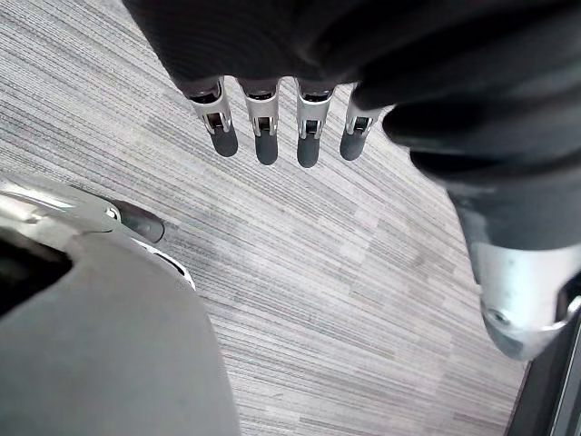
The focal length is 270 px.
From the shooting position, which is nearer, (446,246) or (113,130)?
(113,130)

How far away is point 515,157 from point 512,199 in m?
0.013

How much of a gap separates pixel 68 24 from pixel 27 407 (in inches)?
24.22

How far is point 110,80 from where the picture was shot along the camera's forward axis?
1.535 ft

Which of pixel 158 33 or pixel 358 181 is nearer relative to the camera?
pixel 158 33

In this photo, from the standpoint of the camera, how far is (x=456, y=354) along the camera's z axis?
87.2cm

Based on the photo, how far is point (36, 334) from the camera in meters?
0.083

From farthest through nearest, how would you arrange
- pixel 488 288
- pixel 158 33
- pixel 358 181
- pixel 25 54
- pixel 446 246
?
pixel 446 246 → pixel 358 181 → pixel 25 54 → pixel 488 288 → pixel 158 33

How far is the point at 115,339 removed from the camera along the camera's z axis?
0.099m

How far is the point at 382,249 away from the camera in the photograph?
0.740 metres

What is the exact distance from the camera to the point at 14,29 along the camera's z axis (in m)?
0.419

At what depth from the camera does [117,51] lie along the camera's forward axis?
0.468 meters

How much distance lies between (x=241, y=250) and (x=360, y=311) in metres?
0.361

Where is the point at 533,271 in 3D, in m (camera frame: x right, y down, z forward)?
(0.075, 0.014, 0.088)

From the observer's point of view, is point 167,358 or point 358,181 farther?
point 358,181

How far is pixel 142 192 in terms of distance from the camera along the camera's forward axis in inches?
19.47

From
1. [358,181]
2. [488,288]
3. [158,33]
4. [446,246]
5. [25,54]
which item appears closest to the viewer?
[158,33]

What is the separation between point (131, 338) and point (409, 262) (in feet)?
2.553

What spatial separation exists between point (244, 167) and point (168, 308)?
46.0 cm

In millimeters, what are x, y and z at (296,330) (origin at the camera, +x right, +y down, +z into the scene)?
(-6, 248, 658)

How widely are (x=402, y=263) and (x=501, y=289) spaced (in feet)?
2.325

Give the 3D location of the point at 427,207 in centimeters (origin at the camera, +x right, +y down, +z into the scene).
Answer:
(36.9, -5.3, 79.6)

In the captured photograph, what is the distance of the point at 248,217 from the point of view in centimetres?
58.4
